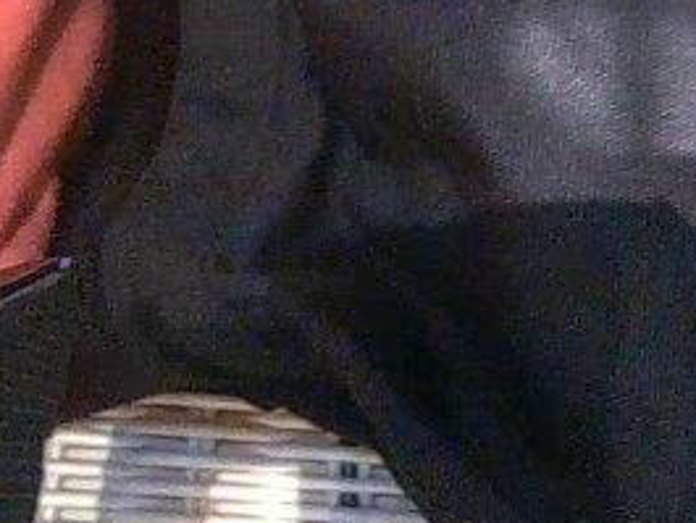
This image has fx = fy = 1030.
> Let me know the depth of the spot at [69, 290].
10.6cm.
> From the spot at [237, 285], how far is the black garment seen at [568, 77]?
5.4cm.
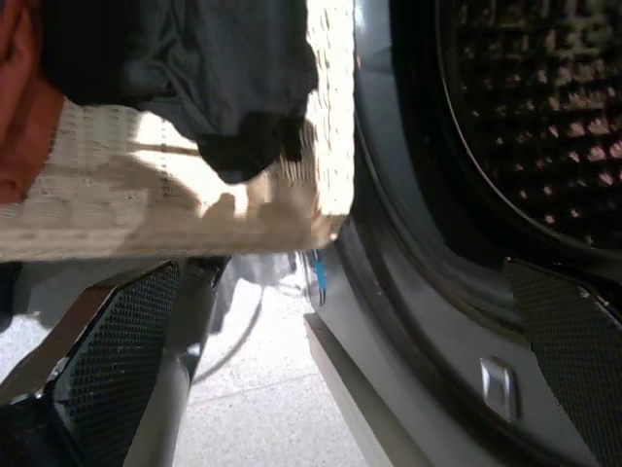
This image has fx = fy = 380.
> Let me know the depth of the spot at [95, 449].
6.6cm.
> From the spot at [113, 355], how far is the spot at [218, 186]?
21.6cm.
